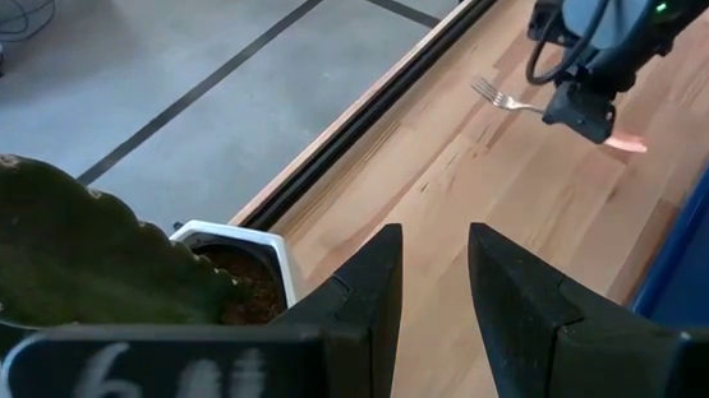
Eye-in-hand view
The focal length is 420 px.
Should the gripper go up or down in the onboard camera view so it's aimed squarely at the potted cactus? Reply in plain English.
Per the wrist feed, pointing the jaws at the potted cactus needs a move down.
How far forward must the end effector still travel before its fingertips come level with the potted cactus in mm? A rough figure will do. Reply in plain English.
In the pointing direction, the distance still to close between the jaws and the potted cactus is 47 mm.
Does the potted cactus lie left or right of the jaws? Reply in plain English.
The side of the gripper that the potted cactus is on is the left.
